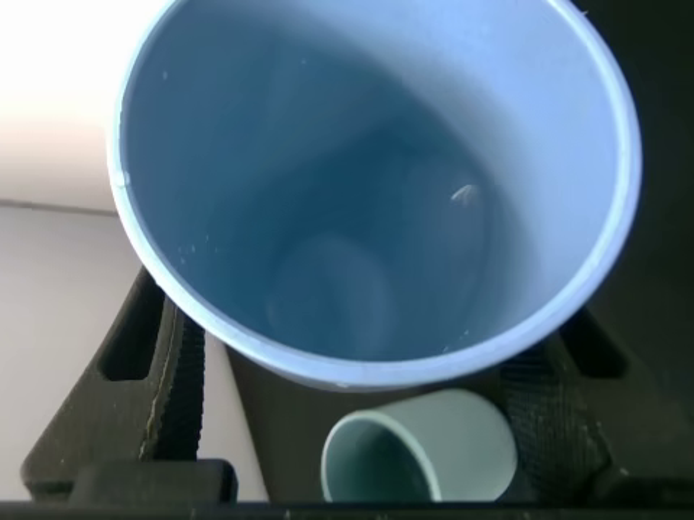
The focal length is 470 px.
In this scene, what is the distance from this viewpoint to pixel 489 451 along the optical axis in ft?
0.867

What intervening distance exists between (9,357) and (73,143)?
0.207m

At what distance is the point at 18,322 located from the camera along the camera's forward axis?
1.284ft

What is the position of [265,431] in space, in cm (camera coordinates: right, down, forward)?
(-8.0, 16.6, 44.7)

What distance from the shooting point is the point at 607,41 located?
0.870 ft

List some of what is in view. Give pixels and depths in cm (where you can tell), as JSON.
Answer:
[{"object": "teal-green cup", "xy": [425, 449], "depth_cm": 22.1}, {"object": "blue cup", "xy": [375, 188]}]

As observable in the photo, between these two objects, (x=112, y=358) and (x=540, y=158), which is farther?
(x=540, y=158)

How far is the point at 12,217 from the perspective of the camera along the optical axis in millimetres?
438

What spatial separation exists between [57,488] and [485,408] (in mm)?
267

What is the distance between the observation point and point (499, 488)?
0.274m

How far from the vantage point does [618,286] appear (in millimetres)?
259

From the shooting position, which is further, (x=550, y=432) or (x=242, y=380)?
(x=242, y=380)

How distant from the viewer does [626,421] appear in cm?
7.7

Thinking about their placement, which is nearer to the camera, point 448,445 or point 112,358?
point 112,358

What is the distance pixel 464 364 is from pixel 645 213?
0.236 m

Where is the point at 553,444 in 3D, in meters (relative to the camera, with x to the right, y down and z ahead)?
(0.036, 0.033, 0.086)

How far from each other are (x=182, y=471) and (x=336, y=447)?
20.6 cm

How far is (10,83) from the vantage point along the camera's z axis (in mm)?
365
